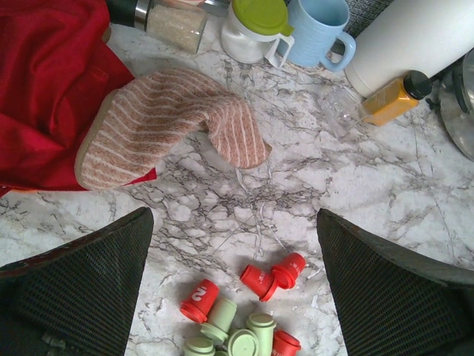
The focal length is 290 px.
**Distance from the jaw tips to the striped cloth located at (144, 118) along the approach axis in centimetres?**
About 19.0 cm.

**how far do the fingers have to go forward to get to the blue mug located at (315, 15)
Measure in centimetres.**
About 41.1 cm.

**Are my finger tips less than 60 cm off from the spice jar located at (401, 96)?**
Yes.

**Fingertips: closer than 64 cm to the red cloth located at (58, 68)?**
Yes.

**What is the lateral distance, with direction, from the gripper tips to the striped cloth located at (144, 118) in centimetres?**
10.3 cm to the left.

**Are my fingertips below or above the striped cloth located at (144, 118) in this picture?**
Below.

